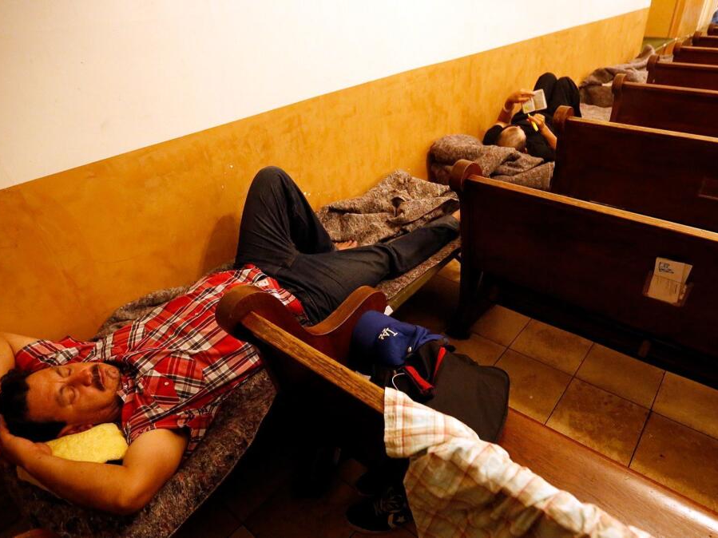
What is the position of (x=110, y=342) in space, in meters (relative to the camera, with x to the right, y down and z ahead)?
(-0.77, 0.23, 1.45)

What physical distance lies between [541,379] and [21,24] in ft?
6.66

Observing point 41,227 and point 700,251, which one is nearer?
point 700,251

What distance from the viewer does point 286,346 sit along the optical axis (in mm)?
805

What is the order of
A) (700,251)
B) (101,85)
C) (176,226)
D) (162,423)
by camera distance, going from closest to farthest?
(700,251), (162,423), (101,85), (176,226)

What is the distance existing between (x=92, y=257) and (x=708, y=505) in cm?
213

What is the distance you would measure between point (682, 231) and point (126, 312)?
177 centimetres

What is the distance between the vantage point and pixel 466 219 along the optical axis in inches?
60.2

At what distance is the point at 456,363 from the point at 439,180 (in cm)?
177

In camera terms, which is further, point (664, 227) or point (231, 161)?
point (231, 161)

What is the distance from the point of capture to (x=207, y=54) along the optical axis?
1.64 meters

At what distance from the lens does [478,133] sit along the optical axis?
3.05m

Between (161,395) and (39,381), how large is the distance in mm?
292

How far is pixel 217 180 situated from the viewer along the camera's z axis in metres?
1.80

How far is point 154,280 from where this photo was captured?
1.74 metres

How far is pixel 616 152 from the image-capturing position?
1.56 m

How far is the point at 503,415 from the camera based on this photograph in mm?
1022

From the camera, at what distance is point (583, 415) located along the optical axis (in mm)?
1507

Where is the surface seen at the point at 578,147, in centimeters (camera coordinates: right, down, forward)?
(90, -50, 165)

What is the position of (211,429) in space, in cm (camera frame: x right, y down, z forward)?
(-42, 47, 131)

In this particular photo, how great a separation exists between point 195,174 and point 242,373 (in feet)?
2.66

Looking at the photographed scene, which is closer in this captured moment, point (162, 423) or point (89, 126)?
point (162, 423)

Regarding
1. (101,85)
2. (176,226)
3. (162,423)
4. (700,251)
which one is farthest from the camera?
(176,226)
